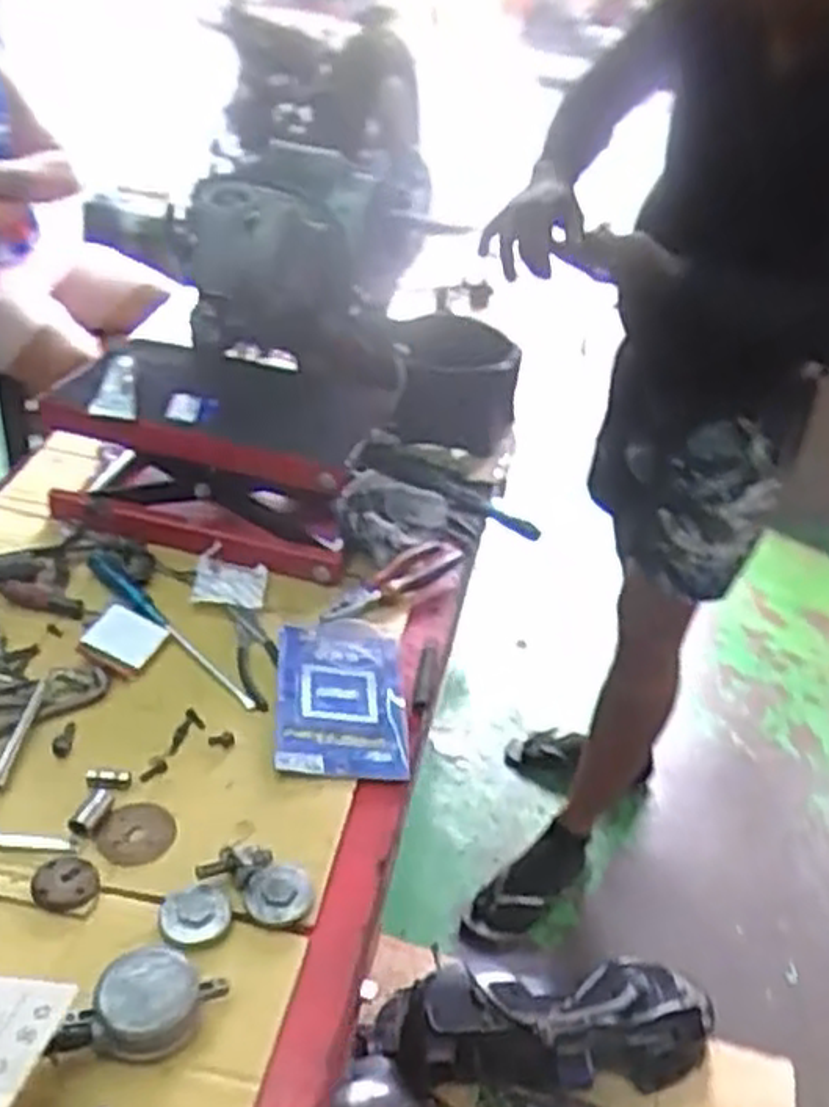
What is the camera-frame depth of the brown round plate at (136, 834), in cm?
87.2
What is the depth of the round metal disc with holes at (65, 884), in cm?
82.8
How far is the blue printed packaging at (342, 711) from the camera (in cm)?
103.3
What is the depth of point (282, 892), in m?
0.822
